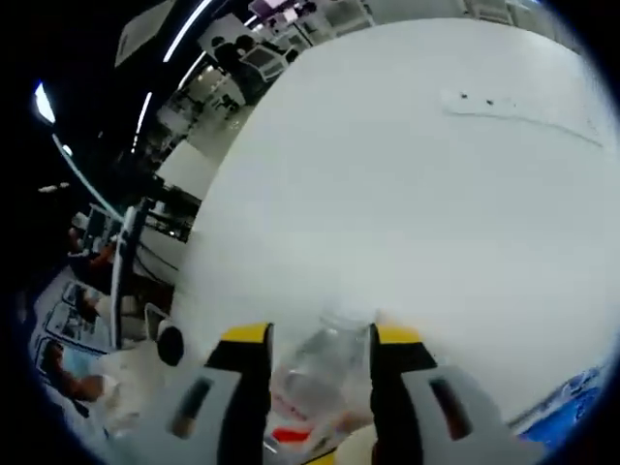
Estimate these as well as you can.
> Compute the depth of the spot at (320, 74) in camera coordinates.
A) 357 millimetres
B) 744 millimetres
A
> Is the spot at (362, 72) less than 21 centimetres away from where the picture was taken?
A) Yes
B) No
B
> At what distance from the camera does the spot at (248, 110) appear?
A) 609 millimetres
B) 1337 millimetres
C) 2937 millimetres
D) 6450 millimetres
C
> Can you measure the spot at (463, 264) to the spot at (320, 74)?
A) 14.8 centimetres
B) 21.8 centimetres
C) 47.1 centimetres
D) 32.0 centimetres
C
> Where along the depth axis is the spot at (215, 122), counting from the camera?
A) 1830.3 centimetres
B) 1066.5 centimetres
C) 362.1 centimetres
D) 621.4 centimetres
C
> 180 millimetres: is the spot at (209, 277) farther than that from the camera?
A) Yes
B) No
A
